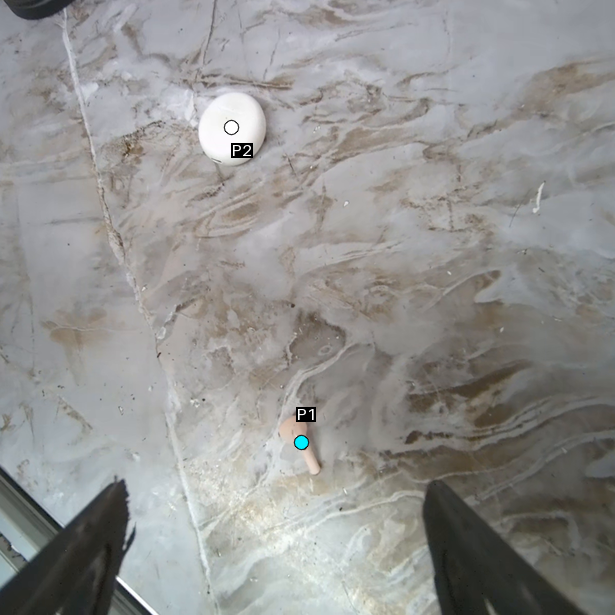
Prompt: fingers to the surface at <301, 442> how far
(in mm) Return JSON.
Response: {"value_mm": 115}

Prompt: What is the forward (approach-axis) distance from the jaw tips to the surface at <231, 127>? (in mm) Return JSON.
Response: {"value_mm": 205}

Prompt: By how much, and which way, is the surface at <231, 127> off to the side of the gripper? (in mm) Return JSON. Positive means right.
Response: {"right_mm": -28}

